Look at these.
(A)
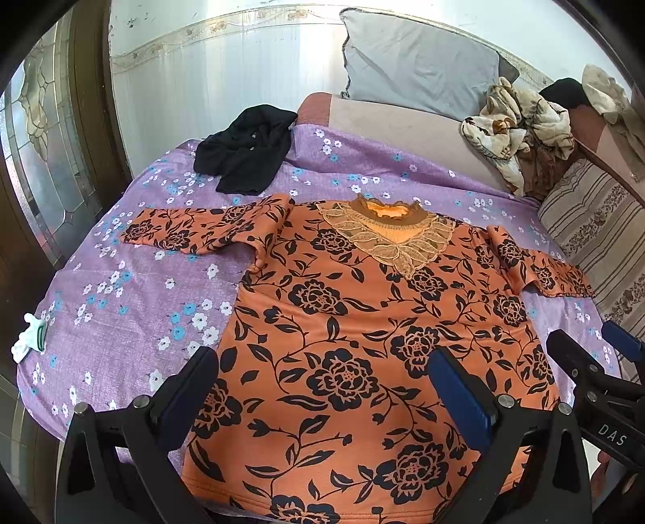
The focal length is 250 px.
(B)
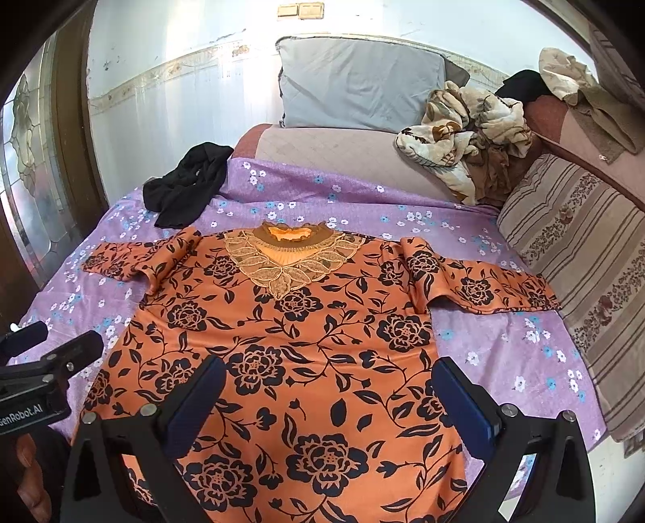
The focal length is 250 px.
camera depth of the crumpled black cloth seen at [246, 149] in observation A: 54.0 centimetres
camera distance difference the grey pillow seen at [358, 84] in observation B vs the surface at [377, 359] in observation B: 30.0 centimetres
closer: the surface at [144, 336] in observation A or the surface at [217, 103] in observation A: the surface at [144, 336] in observation A
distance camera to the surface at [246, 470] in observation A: 16.9 centimetres
